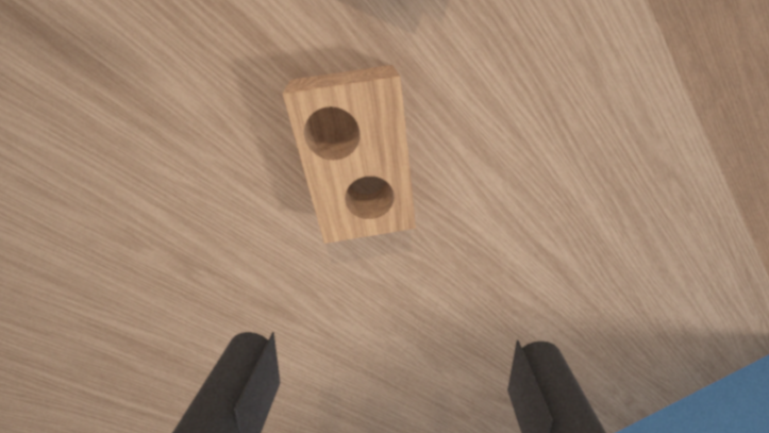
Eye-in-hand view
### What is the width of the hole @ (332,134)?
3.3 cm

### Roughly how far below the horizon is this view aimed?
57°

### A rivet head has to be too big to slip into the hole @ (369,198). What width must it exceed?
3.3 cm

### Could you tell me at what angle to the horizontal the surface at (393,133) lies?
0°

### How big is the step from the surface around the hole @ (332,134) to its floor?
3.3 cm

